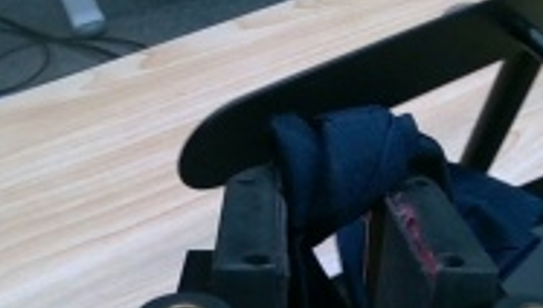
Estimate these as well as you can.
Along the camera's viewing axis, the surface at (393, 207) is 9.3 cm out.
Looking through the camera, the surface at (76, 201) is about 34.1 cm away.
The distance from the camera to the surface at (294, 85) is 10.2 cm.
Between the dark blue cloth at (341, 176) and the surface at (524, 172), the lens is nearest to the dark blue cloth at (341, 176).
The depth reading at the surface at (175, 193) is 34.7 cm.
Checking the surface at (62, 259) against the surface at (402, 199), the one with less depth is the surface at (402, 199).
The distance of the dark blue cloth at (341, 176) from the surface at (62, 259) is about 25.5 cm.
